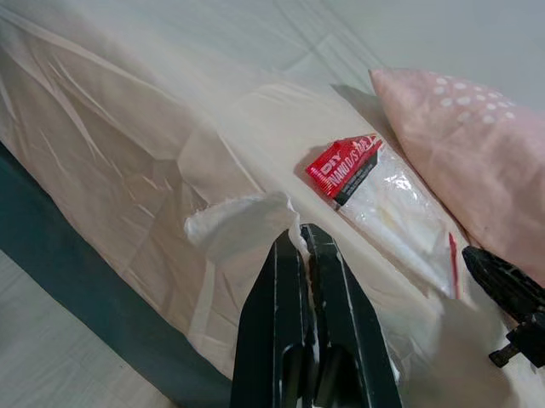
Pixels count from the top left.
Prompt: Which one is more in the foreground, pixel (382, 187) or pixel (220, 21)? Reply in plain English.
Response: Between pixel (382, 187) and pixel (220, 21), the one more in the foreground is pixel (382, 187).

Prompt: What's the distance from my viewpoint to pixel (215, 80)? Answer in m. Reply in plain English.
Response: In camera coordinates, pixel (215, 80) has a depth of 0.363 m.

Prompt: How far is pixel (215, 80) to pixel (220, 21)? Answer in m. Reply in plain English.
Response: The Euclidean distance from pixel (215, 80) to pixel (220, 21) measures 0.180 m.

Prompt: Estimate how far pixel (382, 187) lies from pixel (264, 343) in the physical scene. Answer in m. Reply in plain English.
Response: From pixel (264, 343) to pixel (382, 187) it is 0.357 m.

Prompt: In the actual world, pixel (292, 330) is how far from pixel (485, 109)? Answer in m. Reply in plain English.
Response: The Euclidean distance from pixel (292, 330) to pixel (485, 109) measures 0.522 m.

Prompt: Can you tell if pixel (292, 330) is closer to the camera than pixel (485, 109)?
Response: Yep.

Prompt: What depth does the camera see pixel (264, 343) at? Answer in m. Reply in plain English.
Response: In this image, the depth of pixel (264, 343) is roughly 0.066 m.

